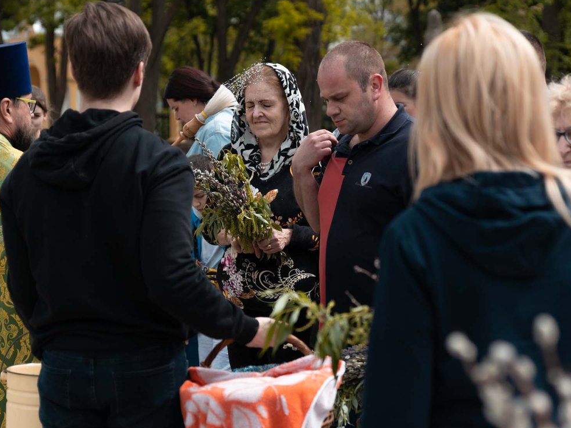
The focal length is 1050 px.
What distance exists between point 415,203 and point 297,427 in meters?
1.25

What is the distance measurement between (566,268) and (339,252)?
228cm

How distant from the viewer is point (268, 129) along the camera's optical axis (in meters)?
5.26

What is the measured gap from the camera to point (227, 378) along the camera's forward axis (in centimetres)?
337

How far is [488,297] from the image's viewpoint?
2.06m

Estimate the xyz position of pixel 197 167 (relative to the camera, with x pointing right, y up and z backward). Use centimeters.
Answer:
(-46, 25, -556)

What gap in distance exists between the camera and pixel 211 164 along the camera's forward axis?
5034 mm

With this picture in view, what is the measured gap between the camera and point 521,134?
211 centimetres

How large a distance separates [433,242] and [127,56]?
1.44 metres

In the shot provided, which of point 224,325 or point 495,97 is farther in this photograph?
point 224,325

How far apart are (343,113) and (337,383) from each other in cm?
164

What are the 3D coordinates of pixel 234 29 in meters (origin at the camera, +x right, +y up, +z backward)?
(-1.82, 6.62, -37.93)

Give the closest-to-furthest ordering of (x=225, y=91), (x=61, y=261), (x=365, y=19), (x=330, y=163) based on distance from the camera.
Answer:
(x=61, y=261)
(x=330, y=163)
(x=225, y=91)
(x=365, y=19)

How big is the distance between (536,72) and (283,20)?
17.8 metres

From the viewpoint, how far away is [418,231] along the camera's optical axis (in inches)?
82.0

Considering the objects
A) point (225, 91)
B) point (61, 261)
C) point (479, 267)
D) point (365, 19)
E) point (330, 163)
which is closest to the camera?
point (479, 267)

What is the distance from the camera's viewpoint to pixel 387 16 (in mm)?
51846

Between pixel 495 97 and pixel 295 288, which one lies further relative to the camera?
pixel 295 288

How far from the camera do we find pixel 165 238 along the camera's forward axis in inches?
120

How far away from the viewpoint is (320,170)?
4866 millimetres

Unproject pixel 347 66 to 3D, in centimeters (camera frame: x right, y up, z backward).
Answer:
(26, 62, -444)

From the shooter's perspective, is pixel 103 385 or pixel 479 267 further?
pixel 103 385

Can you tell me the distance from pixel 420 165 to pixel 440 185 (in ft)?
0.26
